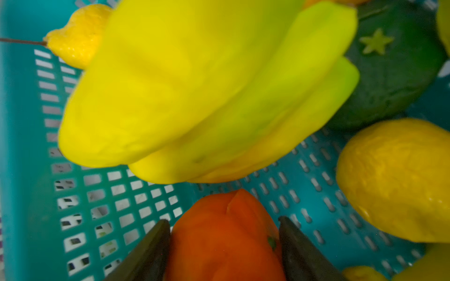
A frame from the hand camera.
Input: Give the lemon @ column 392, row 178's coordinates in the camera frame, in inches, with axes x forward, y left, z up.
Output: (2.9, -3.1, -0.7)
